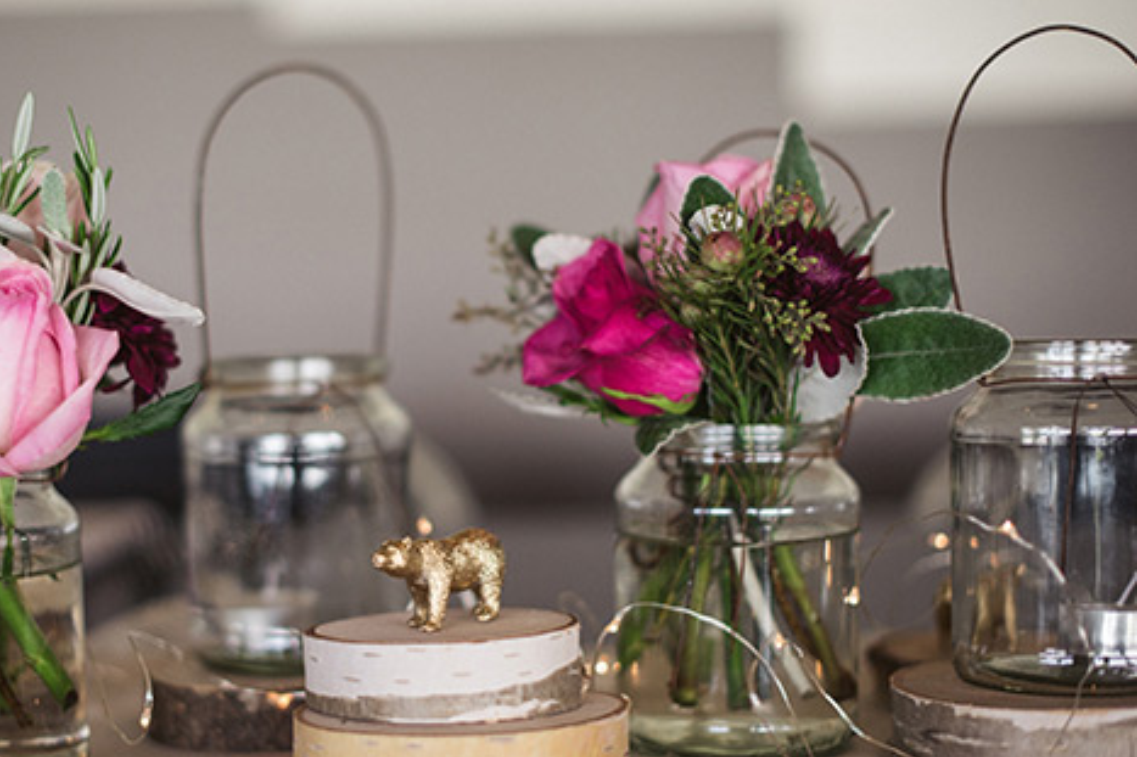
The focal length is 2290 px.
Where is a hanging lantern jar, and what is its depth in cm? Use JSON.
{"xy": [293, 463], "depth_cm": 90.8}
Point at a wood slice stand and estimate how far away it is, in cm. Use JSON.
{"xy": [454, 719], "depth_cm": 70.8}
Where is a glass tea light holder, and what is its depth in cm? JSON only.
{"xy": [1048, 502], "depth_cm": 74.5}
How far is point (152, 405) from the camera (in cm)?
76.6
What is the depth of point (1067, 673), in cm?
73.8
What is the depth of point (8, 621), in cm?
75.7
